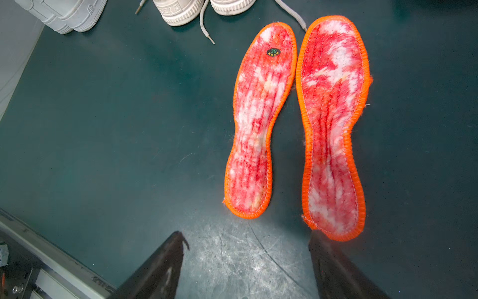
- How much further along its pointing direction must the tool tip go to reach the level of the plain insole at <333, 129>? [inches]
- That'd be 4.1 in.
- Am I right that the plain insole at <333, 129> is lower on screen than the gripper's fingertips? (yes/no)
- No.
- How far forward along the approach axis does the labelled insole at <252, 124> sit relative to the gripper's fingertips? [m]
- Looks like 0.131 m.
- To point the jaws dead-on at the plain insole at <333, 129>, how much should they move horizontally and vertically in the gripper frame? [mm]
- The sideways and vertical offset from the gripper's axis to the plain insole at <333, 129> is 90 mm to the right and 25 mm up.
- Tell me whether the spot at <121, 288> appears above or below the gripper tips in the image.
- The spot at <121, 288> appears below the gripper tips in the image.
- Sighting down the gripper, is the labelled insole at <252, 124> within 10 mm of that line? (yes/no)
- no
